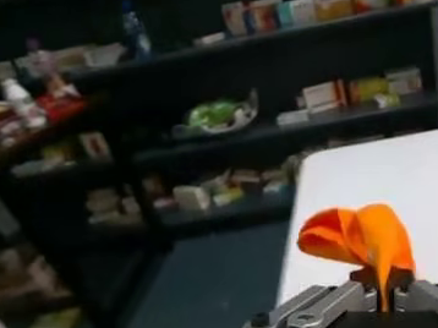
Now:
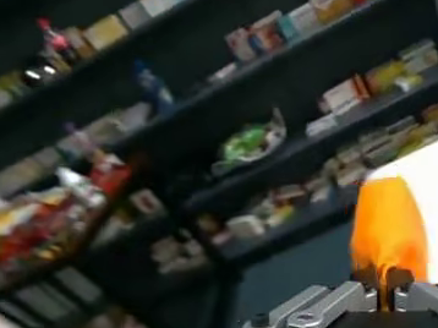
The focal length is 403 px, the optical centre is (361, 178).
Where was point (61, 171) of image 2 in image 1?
[8, 83]
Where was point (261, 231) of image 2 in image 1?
[205, 207]
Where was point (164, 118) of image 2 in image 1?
[137, 64]
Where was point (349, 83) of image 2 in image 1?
[330, 86]
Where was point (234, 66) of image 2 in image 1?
[222, 36]
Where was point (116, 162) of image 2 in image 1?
[73, 92]
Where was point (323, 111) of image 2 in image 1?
[298, 105]
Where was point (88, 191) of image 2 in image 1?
[31, 111]
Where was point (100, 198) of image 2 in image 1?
[41, 121]
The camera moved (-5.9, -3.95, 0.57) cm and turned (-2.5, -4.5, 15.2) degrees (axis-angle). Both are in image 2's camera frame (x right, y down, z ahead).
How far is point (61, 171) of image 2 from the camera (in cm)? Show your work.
Match in image 1: (8, 83)
Lens distortion: too large to triangulate
Estimated depth ≈ 125.0 cm
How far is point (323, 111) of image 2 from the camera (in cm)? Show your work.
Match in image 1: (298, 105)
Lens distortion: small
Without the rotation = (298, 105) rotated by (2.5, 4.5, -15.2) degrees = (310, 103)
Parallax in x = 310 − 323 = -13 px
Pixels from centre = 310 − 361 = -51 px
Depth = (focal length × move right − pixels from centre × move ahead) / parallax = (403 × (-5.9) − (-51) × 0.57) / (-13) = (-2377.7 − (-29.07)) / (-13) = -2348.63 / (-13) = 180.7 cm
